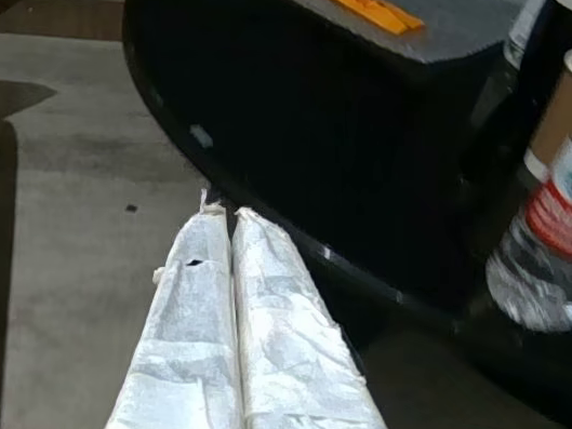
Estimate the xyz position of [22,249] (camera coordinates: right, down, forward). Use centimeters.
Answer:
(-39.6, 5.1, 99.8)

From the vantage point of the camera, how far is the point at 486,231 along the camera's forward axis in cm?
55.9

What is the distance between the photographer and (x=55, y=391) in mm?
826

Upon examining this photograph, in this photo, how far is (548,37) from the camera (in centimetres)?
70.3

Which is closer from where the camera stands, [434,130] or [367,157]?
[367,157]

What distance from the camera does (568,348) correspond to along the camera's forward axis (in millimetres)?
476

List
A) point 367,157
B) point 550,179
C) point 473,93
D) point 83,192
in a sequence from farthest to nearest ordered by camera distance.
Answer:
point 83,192 → point 473,93 → point 367,157 → point 550,179

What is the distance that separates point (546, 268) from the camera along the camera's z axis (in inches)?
17.78

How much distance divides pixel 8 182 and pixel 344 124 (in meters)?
0.689

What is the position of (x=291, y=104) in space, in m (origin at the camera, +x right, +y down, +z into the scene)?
(0.001, -0.096, 0.640)

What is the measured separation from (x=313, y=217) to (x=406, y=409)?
0.528m

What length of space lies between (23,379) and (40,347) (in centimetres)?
5.6

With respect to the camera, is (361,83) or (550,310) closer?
(550,310)

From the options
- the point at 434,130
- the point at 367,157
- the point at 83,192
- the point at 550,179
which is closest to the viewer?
the point at 550,179

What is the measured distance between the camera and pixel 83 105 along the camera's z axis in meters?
1.325

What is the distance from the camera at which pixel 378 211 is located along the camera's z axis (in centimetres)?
54.5

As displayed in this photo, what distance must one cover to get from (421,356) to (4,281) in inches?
23.88

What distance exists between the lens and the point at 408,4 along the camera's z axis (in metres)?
0.874

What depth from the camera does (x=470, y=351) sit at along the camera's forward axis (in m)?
0.459

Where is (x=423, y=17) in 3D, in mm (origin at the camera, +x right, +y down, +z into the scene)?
(150, -221, 854)

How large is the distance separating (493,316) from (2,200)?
83.6 cm

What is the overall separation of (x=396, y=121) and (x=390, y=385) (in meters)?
0.451

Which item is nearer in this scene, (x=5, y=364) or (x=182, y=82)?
(x=182, y=82)
